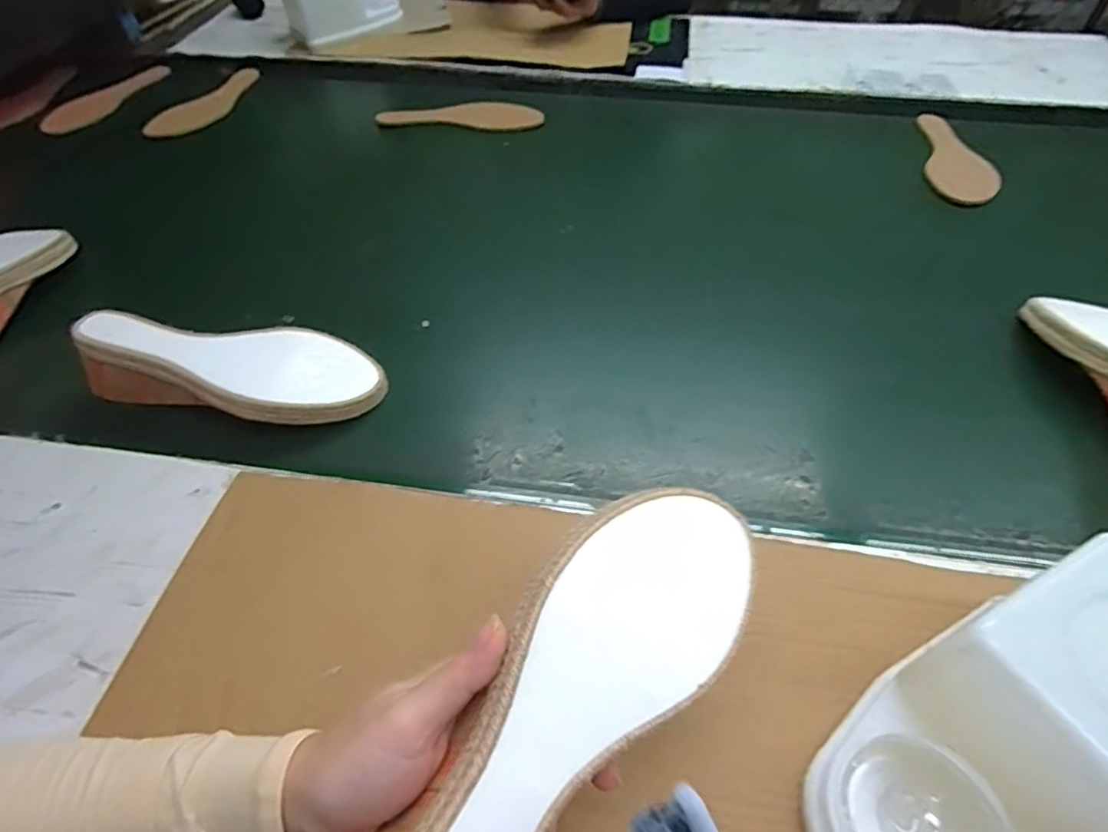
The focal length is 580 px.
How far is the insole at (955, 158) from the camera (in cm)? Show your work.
Edge pixels: (915, 119), (997, 195)
Physical span: about 14.8 cm
Apparent span = sqrt((997 - 915)^2 + (195 - 119)^2) = 112 px
Distance = focal length * physical span / apparent span = 580 * 14.8 / 112 = 76.6 cm
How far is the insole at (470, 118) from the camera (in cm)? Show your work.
Edge pixels: (374, 117), (545, 115)
Physical span: about 25.3 cm
Apparent span = sqrt((545 - 374)^2 + (117 - 115)^2) = 171 px
Distance = focal length * physical span / apparent span = 580 * 25.3 / 171 = 85.8 cm
